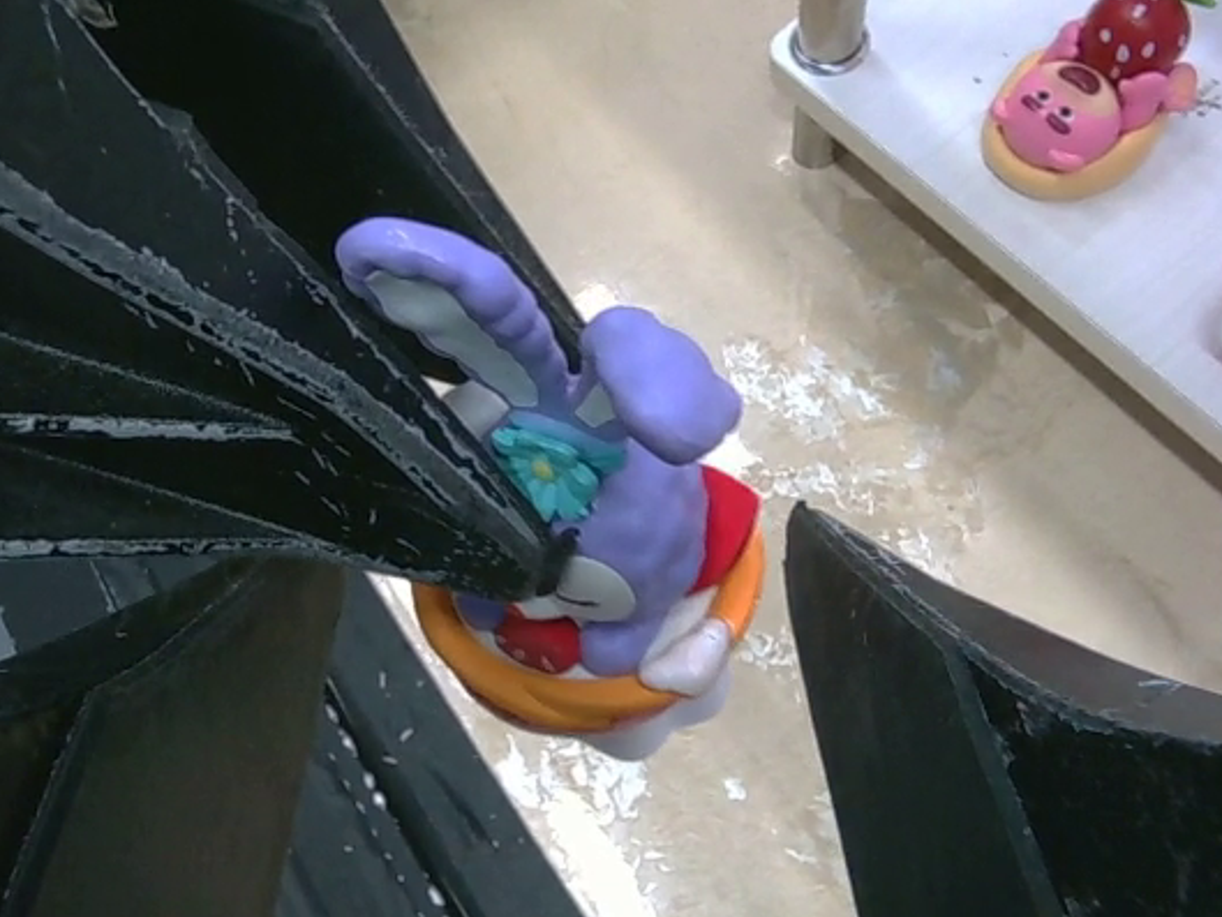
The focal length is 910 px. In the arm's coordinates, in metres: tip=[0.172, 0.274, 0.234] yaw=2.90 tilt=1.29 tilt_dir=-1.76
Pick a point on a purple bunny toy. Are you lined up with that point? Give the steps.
Purple bunny toy: pixel (604, 446)
Going straight down, the gripper lands at: (559, 525)
Error right in the image ≈ 0.016 m
Error up in the image ≈ -0.005 m (as if seen from straight overhead; perspective puts the point's pixel above the landing spot)
Image right, in the arm's axes = (cos(yaw), sin(yaw)) = (cos(2.90), sin(2.90)) = (-0.971, 0.239)
Image up, in the arm's axes = (-sin(yaw), cos(yaw)) = (-0.239, -0.971)
Move = error right * image right + error up * image up = 0.016 * (-0.971, 0.239) + (-0.005) * (-0.239, -0.971) = (-0.014, 0.009) m
Target = tip + move = (0.172, 0.274) + (-0.014, 0.009) = (0.158, 0.283) m
Distance to move = sqrt((-0.014)^2 + 0.009^2) = 0.017 m
Lined up (within 0.02 m)? 0.017 < 0.02, so yes
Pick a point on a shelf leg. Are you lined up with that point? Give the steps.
Shelf leg: pixel (830, 42)
Going straight down, the gripper lands at: (559, 525)
Error right in the image ≈ 0.076 m
Error up in the image ≈ 0.222 m
Image right, in the arm's axes = (cos(yaw), sin(yaw)) = (cos(2.90), sin(2.90)) = (-0.971, 0.239)
Image up, in the arm's axes = (-sin(yaw), cos(yaw)) = (-0.239, -0.971)
Move = error right * image right + error up * image up = 0.076 * (-0.971, 0.239) + 0.222 * (-0.239, -0.971) = (-0.127, -0.197) m
Target = tip + move = (0.172, 0.274) + (-0.127, -0.197) = (0.045, 0.077) m
Distance to move = sqrt((-0.127)^2 + (-0.197)^2) = 0.234 m
Lined up (within 0.02 m)? 0.234 >= 0.02, so no
